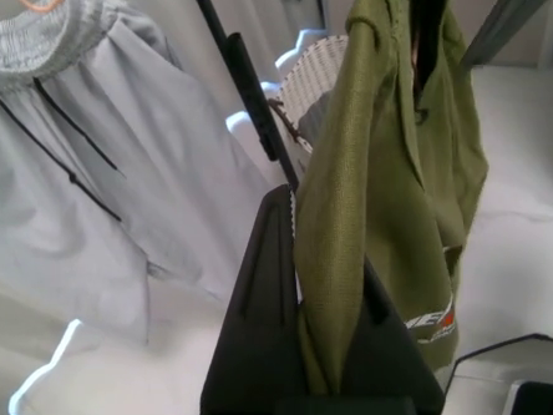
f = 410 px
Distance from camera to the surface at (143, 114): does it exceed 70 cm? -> No.
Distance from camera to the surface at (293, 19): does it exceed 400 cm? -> No.
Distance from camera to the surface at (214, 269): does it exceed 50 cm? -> Yes.
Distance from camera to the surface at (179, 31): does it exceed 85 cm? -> Yes.
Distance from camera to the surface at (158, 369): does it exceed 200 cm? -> No.
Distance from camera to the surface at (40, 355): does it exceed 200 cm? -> No.
